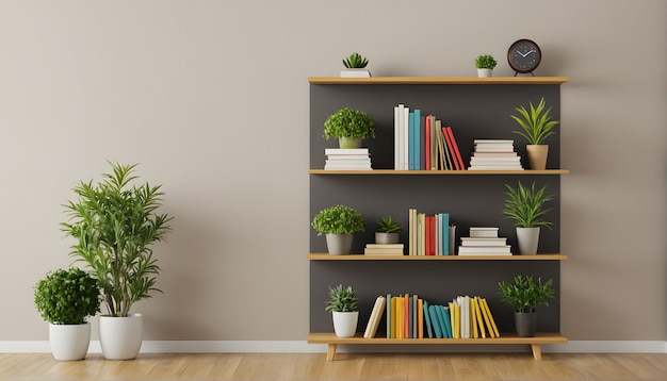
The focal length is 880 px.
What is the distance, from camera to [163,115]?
17.9 feet

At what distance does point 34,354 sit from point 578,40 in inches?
152

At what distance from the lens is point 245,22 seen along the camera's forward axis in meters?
5.45

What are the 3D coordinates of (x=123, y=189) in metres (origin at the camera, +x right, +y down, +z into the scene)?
(-1.31, 0.00, 5.48)

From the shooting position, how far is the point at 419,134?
517 centimetres

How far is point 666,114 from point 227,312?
297cm

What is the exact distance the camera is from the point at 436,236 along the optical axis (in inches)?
204

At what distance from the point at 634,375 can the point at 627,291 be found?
751mm

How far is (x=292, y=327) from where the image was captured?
545 cm

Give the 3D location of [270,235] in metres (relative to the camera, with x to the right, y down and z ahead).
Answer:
(-0.39, 0.28, 5.45)

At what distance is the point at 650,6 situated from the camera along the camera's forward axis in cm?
539

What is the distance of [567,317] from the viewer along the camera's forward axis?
5.41 metres

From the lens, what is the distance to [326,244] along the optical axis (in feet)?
17.8

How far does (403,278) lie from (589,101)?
5.19 ft

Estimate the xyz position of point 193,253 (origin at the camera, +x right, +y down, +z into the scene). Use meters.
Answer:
(-0.87, 0.39, 5.45)

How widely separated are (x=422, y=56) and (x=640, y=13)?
1369 millimetres

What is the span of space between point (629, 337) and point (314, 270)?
1.98m

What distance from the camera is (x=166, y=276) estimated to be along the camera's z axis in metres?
5.44
